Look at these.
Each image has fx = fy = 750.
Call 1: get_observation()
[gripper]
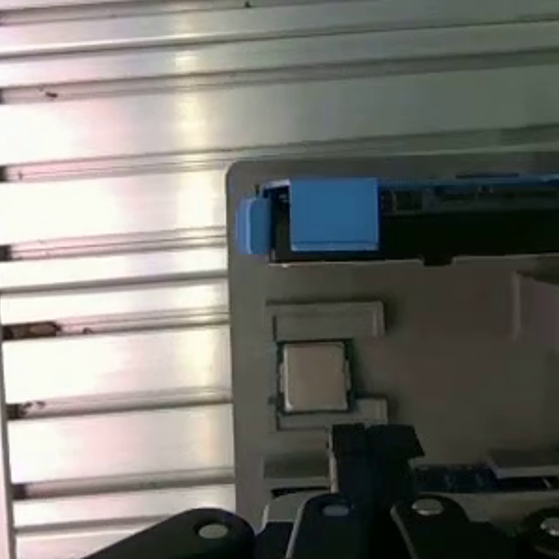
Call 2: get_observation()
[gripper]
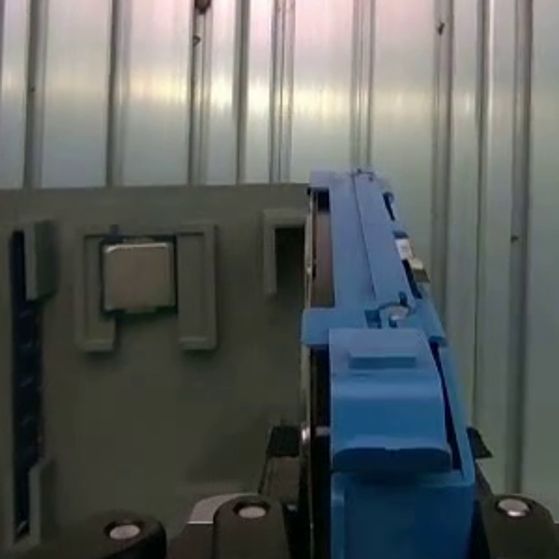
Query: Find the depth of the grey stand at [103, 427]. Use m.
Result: 0.350m
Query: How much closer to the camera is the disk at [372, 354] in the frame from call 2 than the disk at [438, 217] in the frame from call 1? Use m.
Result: 0.101m
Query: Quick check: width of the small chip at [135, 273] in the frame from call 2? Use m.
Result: 0.033m
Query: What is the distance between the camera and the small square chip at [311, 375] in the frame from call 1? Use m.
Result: 0.358m
